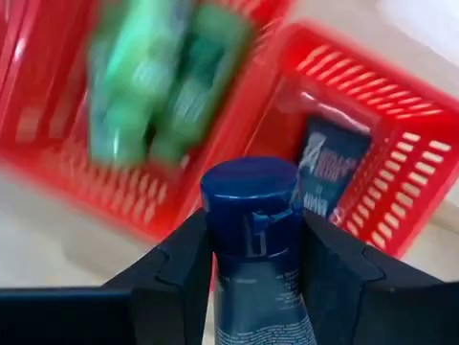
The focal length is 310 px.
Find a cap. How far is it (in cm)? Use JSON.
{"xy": [250, 186], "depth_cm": 8.2}
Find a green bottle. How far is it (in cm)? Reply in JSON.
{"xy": [220, 37], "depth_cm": 17.5}
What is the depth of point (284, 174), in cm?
8.7
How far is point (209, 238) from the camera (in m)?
0.087
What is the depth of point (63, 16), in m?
0.173
